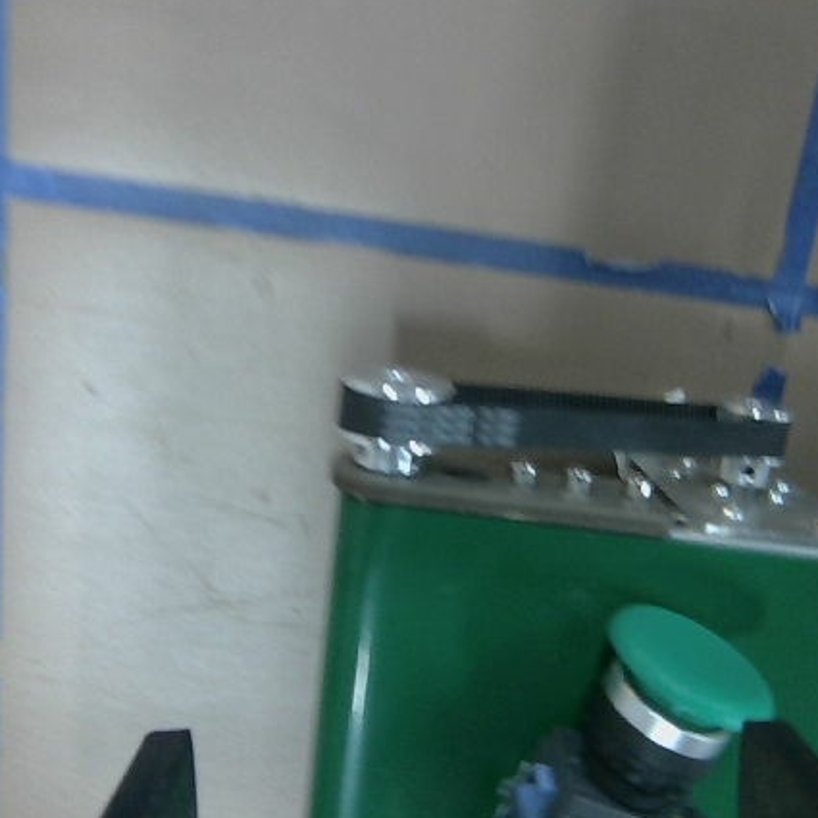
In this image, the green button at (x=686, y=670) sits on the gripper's right.
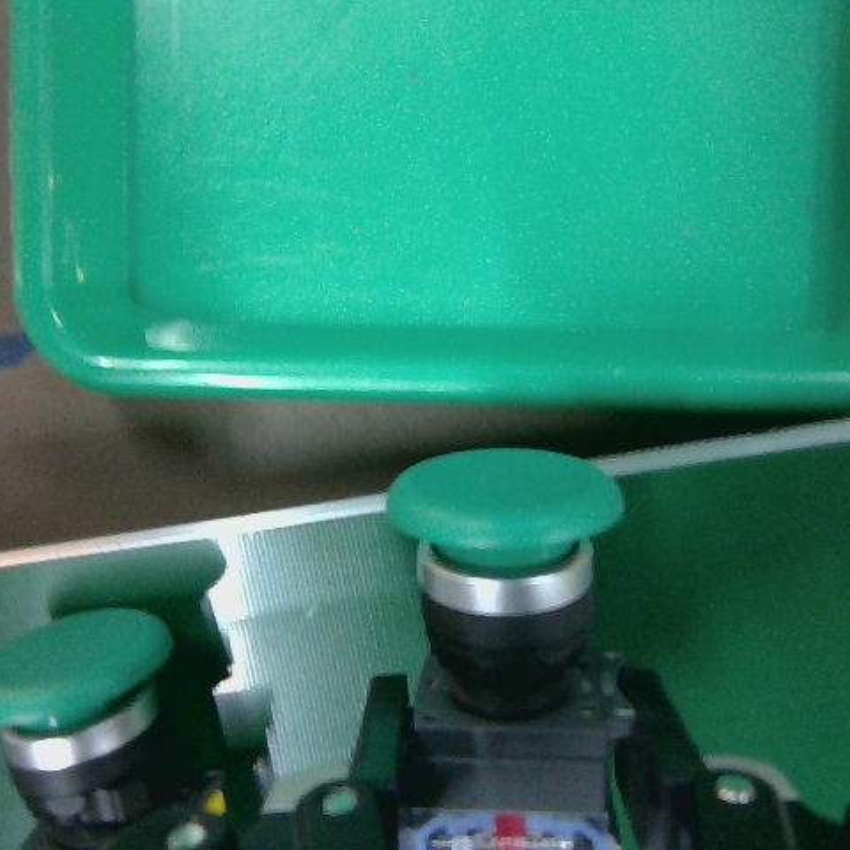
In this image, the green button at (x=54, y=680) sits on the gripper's left.
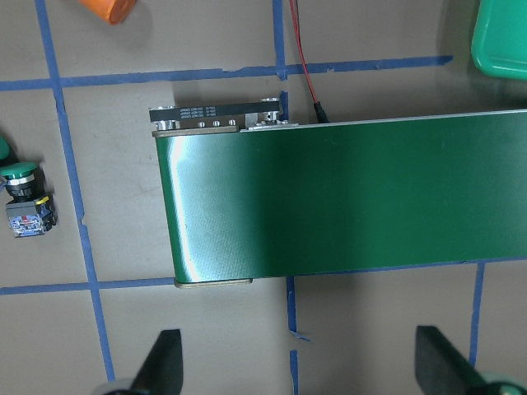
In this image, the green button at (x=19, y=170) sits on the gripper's left.
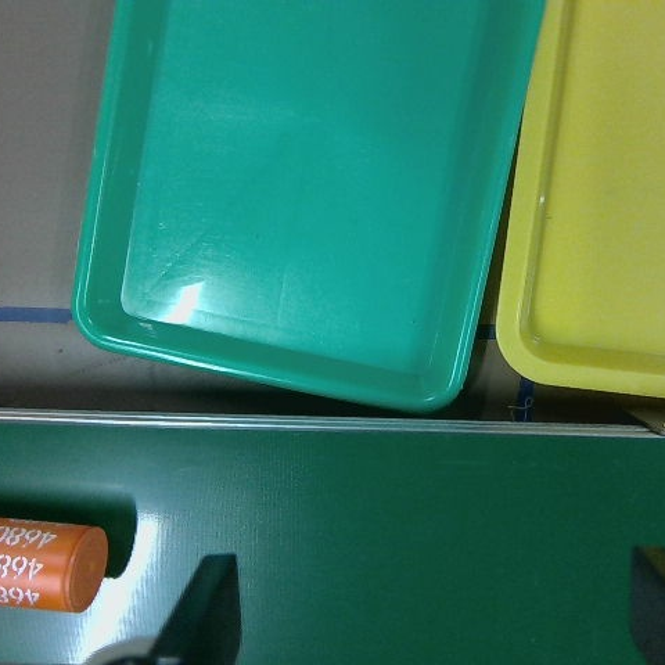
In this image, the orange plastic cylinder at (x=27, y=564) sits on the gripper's left.
